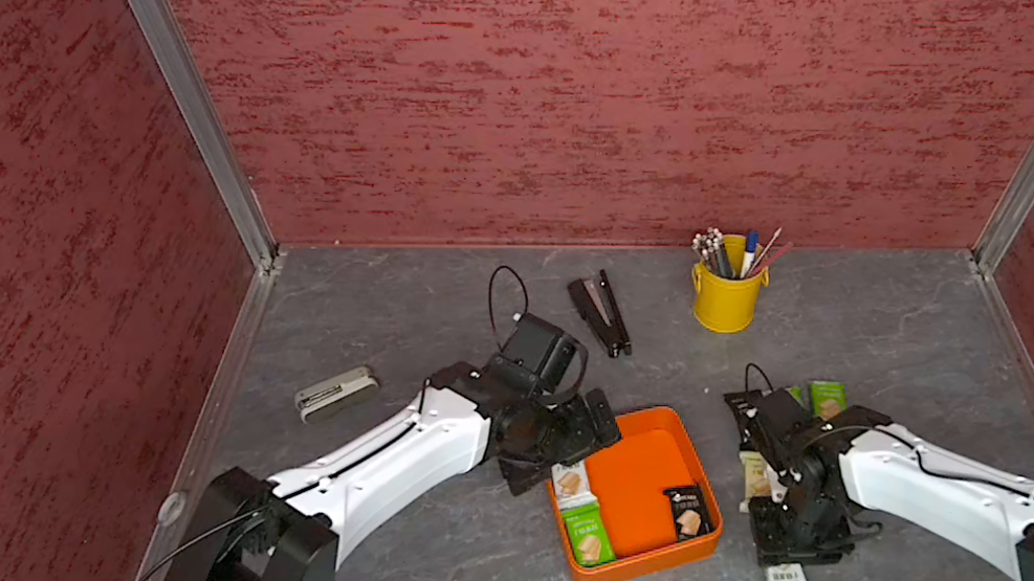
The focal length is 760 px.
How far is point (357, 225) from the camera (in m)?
1.237
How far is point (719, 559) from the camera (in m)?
0.916
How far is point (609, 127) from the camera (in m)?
1.086
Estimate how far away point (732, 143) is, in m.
1.114
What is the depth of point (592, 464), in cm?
97.2
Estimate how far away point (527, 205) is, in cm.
120.3
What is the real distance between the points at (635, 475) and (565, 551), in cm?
14.3
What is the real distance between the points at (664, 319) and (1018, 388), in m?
0.515
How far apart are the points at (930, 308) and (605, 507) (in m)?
0.604
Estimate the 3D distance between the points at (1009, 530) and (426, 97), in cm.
87.2
